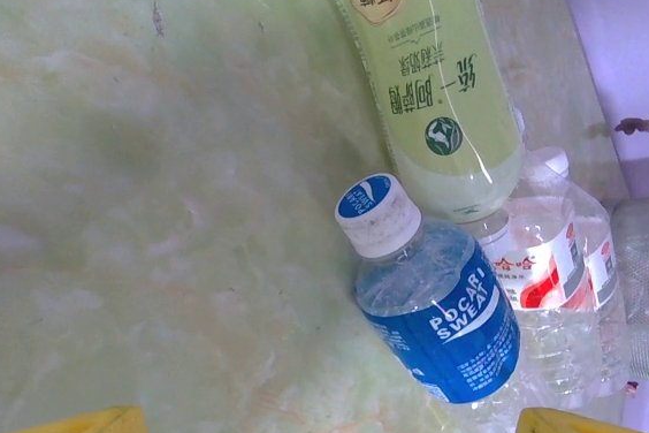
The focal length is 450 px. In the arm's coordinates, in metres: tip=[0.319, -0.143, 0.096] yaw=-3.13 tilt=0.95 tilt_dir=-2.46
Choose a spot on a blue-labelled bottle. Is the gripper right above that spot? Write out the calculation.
Blue-labelled bottle: at (428, 289)
Spot straight below the gripper: (150, 350)
Offset right in the image ≈ 0.093 m
Offset up in the image ≈ 0.020 m
Image right, in the arm's axes = (cos(yaw), sin(yaw)) = (cos(-3.13), sin(-3.13)) = (-1.000, -0.012)
Image up, in the arm's axes = (-sin(yaw), cos(yaw)) = (0.012, -1.000)
Move = offset right × image right + offset up × image up = 0.093 × (-1.000, -0.012) + 0.020 × (0.012, -1.000) = (-0.093, -0.021) m
Goal = tip + move = (0.319, -0.143) + (-0.093, -0.021) = (0.226, -0.164) m
Distance to move = √((-0.093)² + (-0.021)²) = 0.095 m
Lined up (within 0.02 m)? 0.095 ≥ 0.02, so no
